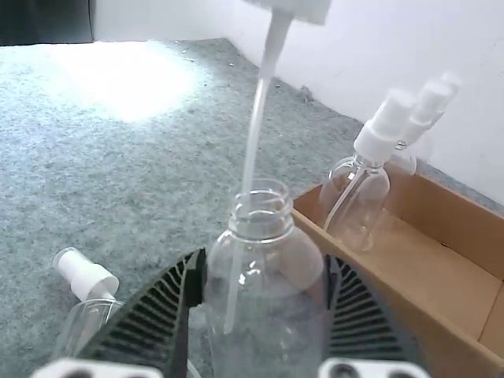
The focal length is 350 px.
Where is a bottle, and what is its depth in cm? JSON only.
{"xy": [276, 338], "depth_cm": 12.5}
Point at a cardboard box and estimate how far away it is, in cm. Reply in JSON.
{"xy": [435, 261], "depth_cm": 34.0}
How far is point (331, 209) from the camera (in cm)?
25.4
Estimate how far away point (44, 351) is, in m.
0.20
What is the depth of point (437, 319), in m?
0.21
